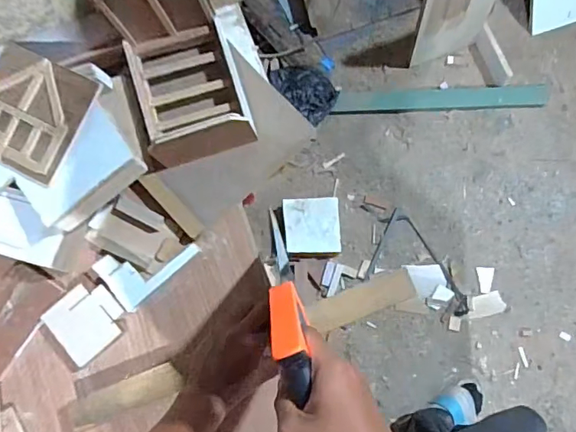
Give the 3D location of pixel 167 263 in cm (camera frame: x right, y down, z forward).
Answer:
(-14.6, 6.1, 61.5)

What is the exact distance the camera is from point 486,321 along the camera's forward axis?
125.3 cm

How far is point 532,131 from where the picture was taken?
4.481ft

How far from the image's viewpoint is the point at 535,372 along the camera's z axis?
119.7 centimetres

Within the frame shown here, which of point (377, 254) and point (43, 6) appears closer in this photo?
point (43, 6)

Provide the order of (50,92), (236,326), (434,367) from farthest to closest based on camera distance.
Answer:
(434,367)
(50,92)
(236,326)

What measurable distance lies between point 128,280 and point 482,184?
1.085 metres

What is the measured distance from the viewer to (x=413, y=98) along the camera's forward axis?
4.784 ft

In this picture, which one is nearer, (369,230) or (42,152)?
(42,152)

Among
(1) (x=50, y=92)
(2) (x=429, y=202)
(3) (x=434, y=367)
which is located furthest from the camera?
(2) (x=429, y=202)

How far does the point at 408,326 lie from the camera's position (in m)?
1.275

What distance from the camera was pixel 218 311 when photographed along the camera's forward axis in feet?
1.977

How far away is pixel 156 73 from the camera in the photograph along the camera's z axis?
654mm

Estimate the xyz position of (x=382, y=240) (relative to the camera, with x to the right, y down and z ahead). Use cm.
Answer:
(27.7, 7.3, 135.7)

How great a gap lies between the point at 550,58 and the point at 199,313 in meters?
1.385

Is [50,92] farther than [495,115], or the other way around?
[495,115]

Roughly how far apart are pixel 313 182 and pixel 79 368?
0.922 m

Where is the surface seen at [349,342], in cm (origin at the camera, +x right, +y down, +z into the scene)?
(17.4, 35.8, 130.1)

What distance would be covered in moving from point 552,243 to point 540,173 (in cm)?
21.4

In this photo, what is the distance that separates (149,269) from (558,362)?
3.688 ft

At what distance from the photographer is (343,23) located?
152.3cm

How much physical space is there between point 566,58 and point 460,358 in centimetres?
99.7

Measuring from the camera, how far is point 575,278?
1.262 meters
